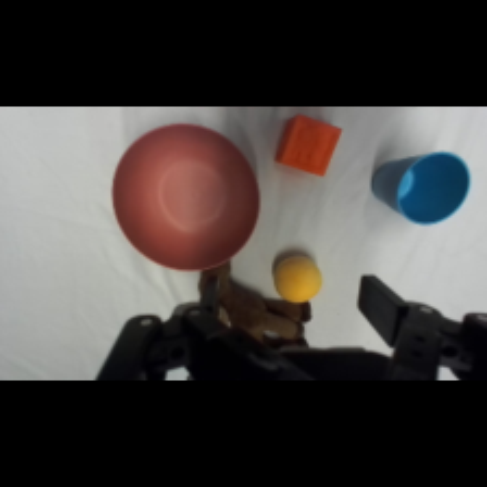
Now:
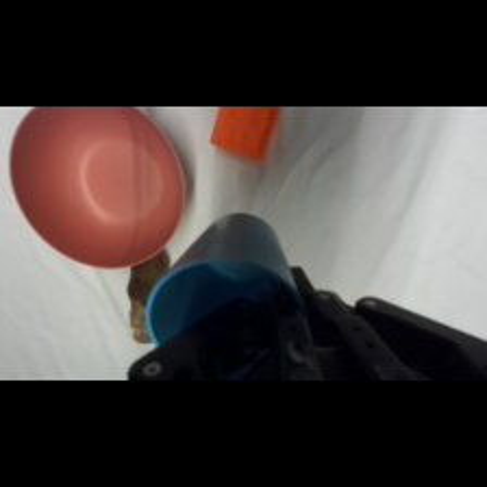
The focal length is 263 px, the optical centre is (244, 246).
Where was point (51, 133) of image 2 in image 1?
[141, 158]
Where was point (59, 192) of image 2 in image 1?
[141, 207]
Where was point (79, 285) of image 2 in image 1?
[148, 288]
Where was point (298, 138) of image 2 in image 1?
[345, 154]
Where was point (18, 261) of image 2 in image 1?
[95, 269]
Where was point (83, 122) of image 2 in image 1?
[165, 147]
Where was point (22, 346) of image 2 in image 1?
[93, 345]
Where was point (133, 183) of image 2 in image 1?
[202, 197]
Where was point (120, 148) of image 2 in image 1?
[192, 168]
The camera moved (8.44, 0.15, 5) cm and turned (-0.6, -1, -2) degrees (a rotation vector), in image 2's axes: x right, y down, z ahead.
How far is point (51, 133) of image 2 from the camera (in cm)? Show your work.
In image 1: (141, 158)
Lens distortion: small
Without the rotation = (141, 158) rotated by (0.6, 1, 2) degrees = (149, 152)
Disparity in x = 149 − 51 = 98 px
Pixels from centre = 149 − 244 = -95 px
Depth = (focal length × move right − pixels from centre × move ahead) ÷ disparity = (263 × 8.44 − (-95) × 5) ÷ 98 = (2219.72 − (-475)) ÷ 98 = 2694.72 ÷ 98 = 27.5 cm
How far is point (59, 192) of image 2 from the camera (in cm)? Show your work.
In image 1: (141, 207)
Lens distortion: small
Without the rotation = (141, 207) rotated by (0.6, 1, 2) degrees = (148, 201)
Disparity in x = 148 − 59 = 89 px
Pixels from centre = 148 − 244 = -96 px
Depth = (focal length × move right − pixels from centre × move ahead) ÷ disparity = (263 × 8.44 − (-96) × 5) ÷ 89 = (2219.72 − (-480)) ÷ 89 = 2699.72 ÷ 89 = 30.3 cm
